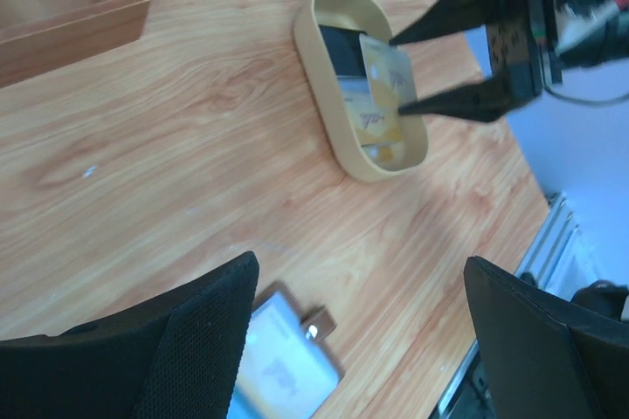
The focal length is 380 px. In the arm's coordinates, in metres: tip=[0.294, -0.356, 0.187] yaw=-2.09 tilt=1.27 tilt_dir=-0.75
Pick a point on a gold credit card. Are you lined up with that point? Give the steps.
Gold credit card: at (388, 69)
Where the gripper would land if it went straight down: (222, 292)
Gap right in the picture: about 0.075 m
Gap up in the picture: about 0.174 m
Picture right, in the arm's axes = (cos(yaw), sin(yaw)) = (cos(-2.09), sin(-2.09)) = (-0.496, -0.868)
Picture up, in the arm's axes = (-sin(yaw), cos(yaw)) = (0.868, -0.496)
Move = gap right * picture right + gap up * picture up = 0.075 * (-0.496, -0.868) + 0.174 * (0.868, -0.496) = (0.114, -0.151) m
Goal = tip + move = (0.294, -0.356) + (0.114, -0.151) = (0.408, -0.507) m
Length of the move = sqrt(0.114^2 + (-0.151)^2) = 0.189 m
Lined up (within 0.02 m)? 0.189 >= 0.02, so no
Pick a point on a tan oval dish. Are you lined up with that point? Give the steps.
Tan oval dish: at (370, 22)
Where the gripper would land if it went straight down: (222, 292)
Gap right in the picture: about 0.108 m
Gap up in the picture: about 0.297 m
Picture right, in the arm's axes = (cos(yaw), sin(yaw)) = (cos(-2.09), sin(-2.09)) = (-0.496, -0.868)
Picture up, in the arm's axes = (-sin(yaw), cos(yaw)) = (0.868, -0.496)
Move = gap right * picture right + gap up * picture up = 0.108 * (-0.496, -0.868) + 0.297 * (0.868, -0.496) = (0.204, -0.241) m
Goal = tip + move = (0.294, -0.356) + (0.204, -0.241) = (0.498, -0.597) m
Length of the move = sqrt(0.204^2 + (-0.241)^2) = 0.316 m
Lined up (within 0.02 m)? 0.316 >= 0.02, so no
